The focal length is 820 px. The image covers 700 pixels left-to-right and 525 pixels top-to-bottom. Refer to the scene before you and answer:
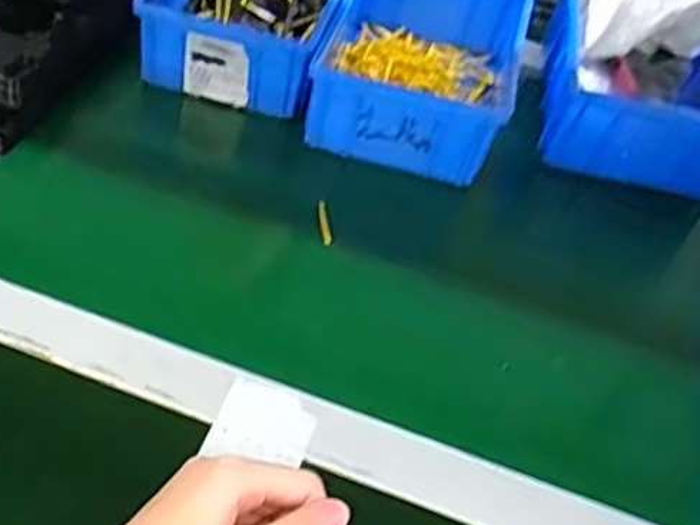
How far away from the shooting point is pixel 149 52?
636 millimetres

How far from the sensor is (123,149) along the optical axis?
0.731 meters

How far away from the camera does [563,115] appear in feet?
2.121

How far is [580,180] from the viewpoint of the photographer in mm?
681

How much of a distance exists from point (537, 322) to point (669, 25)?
23.5 cm

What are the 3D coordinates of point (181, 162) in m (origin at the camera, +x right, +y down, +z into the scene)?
(-0.148, -0.086, 0.723)

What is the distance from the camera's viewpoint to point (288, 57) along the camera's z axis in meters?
0.630

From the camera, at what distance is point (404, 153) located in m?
0.622

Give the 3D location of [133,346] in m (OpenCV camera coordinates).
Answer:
(-0.124, 0.047, 0.459)

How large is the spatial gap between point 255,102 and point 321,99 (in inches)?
2.61

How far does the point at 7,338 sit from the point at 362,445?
0.207m

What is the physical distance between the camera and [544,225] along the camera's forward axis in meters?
0.694

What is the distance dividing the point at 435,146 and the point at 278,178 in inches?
5.75

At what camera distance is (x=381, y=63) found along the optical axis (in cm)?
68.6

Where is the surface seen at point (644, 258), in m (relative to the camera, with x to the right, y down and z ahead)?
(0.213, 0.003, 0.696)

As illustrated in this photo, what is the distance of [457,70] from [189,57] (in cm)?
22.3

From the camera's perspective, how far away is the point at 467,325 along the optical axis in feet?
2.507
